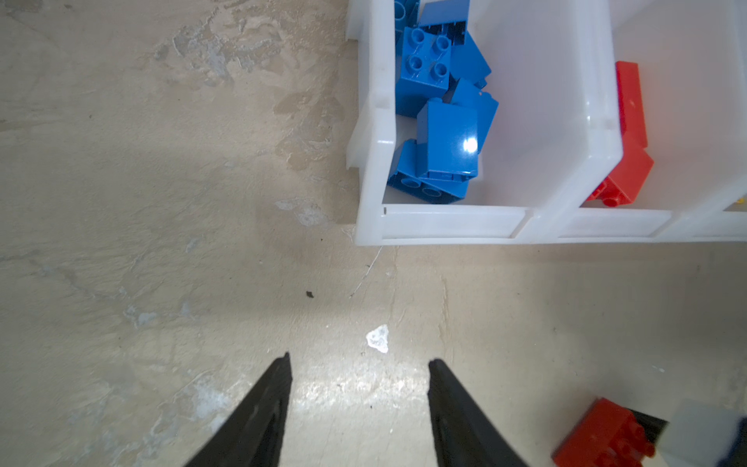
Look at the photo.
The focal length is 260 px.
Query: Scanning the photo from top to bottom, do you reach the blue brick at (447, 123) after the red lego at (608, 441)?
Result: No
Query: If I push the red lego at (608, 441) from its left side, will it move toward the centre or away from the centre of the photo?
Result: Away from the centre
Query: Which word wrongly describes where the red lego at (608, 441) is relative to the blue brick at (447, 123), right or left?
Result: Left
